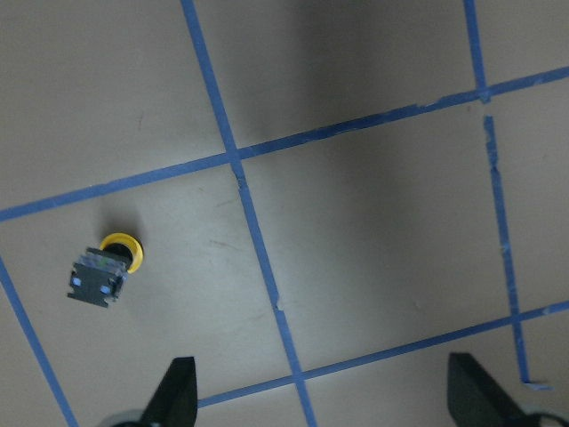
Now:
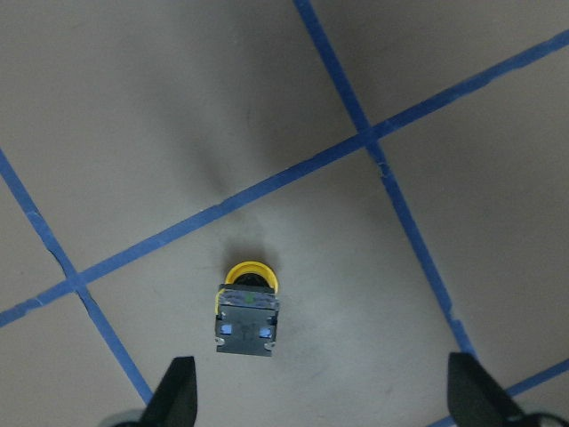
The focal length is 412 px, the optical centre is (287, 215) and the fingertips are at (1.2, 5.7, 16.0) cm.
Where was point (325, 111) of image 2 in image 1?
[203, 130]
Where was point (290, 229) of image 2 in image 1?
[160, 215]
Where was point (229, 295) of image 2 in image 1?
[88, 257]
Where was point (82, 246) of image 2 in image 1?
out of view
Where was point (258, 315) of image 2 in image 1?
[102, 276]
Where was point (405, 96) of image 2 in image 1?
[268, 131]
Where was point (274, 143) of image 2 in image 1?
[157, 146]
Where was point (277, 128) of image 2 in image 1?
[162, 135]
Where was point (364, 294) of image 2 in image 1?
[212, 277]
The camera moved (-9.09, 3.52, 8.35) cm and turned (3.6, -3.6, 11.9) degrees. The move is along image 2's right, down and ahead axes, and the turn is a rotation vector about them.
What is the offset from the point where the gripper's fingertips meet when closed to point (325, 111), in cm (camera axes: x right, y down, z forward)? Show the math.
Same point in image 1: (203, 130)
Lens distortion: small
Corrected for the turn = (203, 130) rotated by (-3.6, 3.6, -11.9) degrees = (217, 173)
Parallax in x = 217 - 325 = -108 px
Pixels from centre = 217 - 287 = -70 px
Depth = (focal length * move right - pixels from centre * move ahead) / parallax = (412 * (-9.09) - (-70) * 8.35) / (-108) = (-3745.08 - (-584.5)) / (-108) = -3160.58 / (-108) = 29.3 cm
Right of the camera = (x - centre x) * depth / focal length = (325 - 287) * 29.3 / 412 = 2.7 cm
Down from the camera = (y - centre y) * depth / focal length = (111 - 215) * 29.3 / 412 = -7.4 cm
Offset = (right, down, depth) - fingertips = (2.7, -7.4, 29.3) - (1.2, 5.7, 16.0) = (1.5, -13.1, 13.3) cm
Between the fingers? no
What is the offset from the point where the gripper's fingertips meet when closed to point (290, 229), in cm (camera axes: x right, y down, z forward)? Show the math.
Same point in image 1: (160, 215)
Lens distortion: small
Corrected for the turn = (160, 215) rotated by (-3.6, 3.6, -11.9) degrees = (193, 264)
Parallax in x = 193 - 290 = -97 px
Pixels from centre = 193 - 287 = -94 px
Depth = (focal length * move right - pixels from centre * move ahead) / parallax = (412 * (-9.09) - (-94) * 8.35) / (-97) = (-3745.08 - (-784.9)) / (-97) = -2960.18 / (-97) = 30.5 cm
Right of the camera = (x - centre x) * depth / focal length = (290 - 287) * 30.5 / 412 = 0.2 cm
Down from the camera = (y - centre y) * depth / focal length = (229 - 215) * 30.5 / 412 = 1.0 cm
Offset = (right, down, depth) - fingertips = (0.2, 1.0, 30.5) - (1.2, 5.7, 16.0) = (-1.0, -4.7, 14.5) cm
Between the fingers? no
